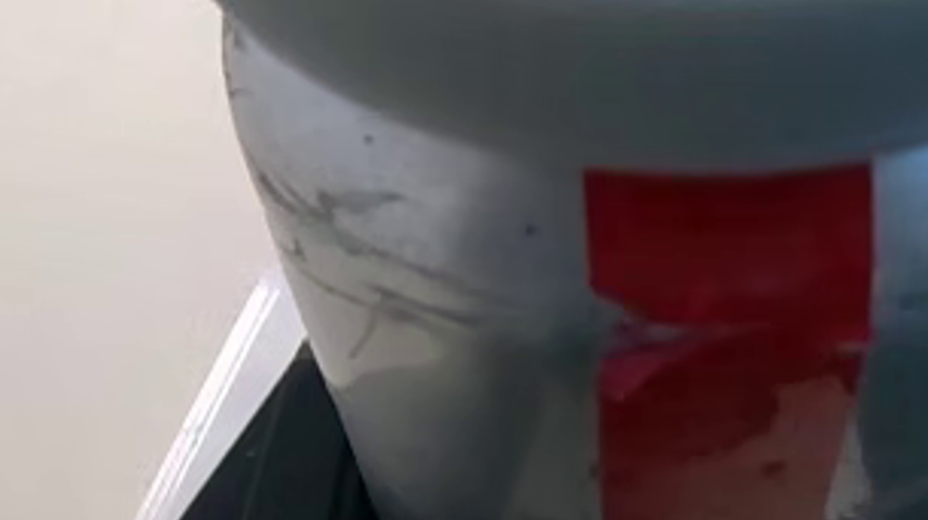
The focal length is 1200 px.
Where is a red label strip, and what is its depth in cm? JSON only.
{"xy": [728, 384], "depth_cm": 6.6}
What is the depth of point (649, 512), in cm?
7.4
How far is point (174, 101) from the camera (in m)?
0.342
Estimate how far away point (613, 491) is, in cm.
7.3
